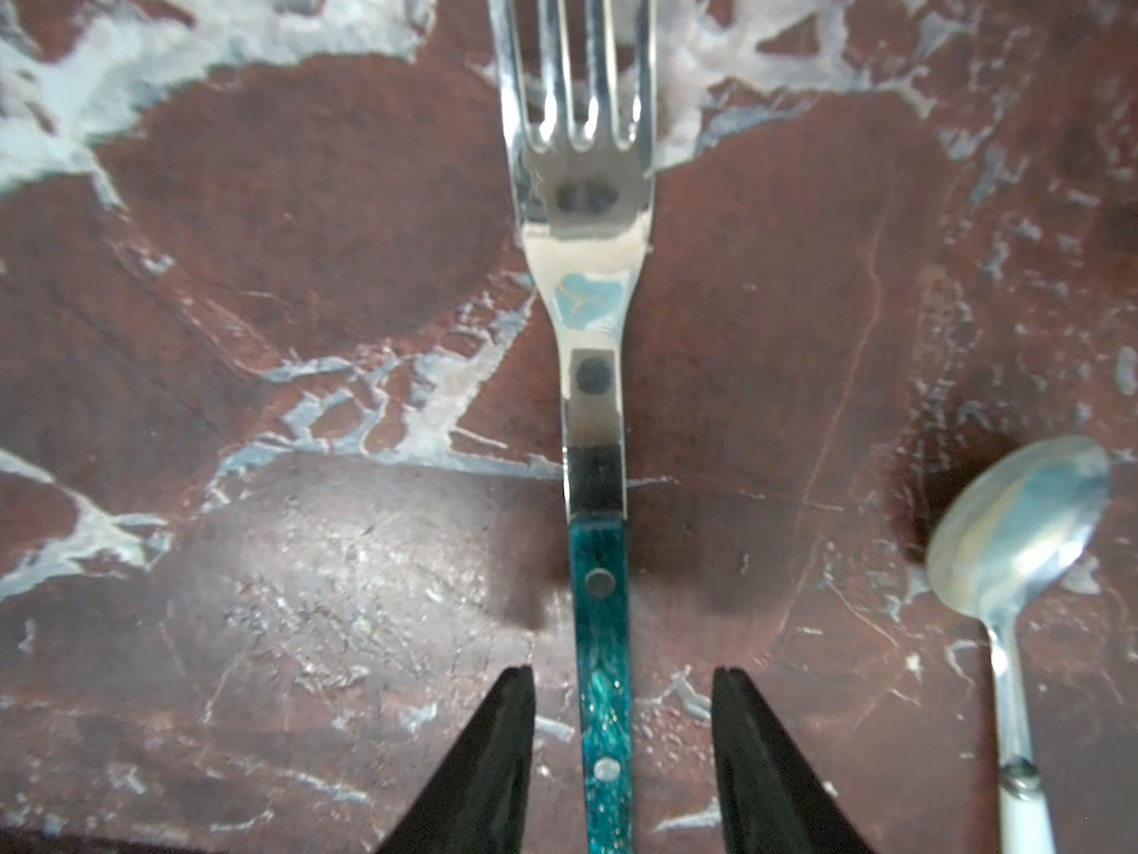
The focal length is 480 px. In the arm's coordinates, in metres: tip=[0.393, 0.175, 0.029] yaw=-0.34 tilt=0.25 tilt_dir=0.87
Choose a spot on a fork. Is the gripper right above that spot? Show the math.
Fork: at (599, 628)
Where the gripper would land: (620, 659)
Offset right in the picture ≈ -0.005 m
Offset up in the picture ≈ 0.007 m
Picture right, in the arm's axes = (cos(yaw), sin(yaw)) = (cos(-0.34), sin(-0.34)) = (0.943, -0.333)
Picture up, in the arm's axes = (-sin(yaw), cos(yaw)) = (0.333, 0.943)
Move = offset right × picture right + offset up × picture up = -0.005 × (0.943, -0.333) + 0.007 × (0.333, 0.943) = (-0.002, 0.008) m
Target = tip + move = (0.393, 0.175) + (-0.002, 0.008) = (0.391, 0.183) m
Length of the move = √((-0.002)² + 0.008²) = 0.008 m
Lined up (within 0.02 m)? 0.008 < 0.02, so yes
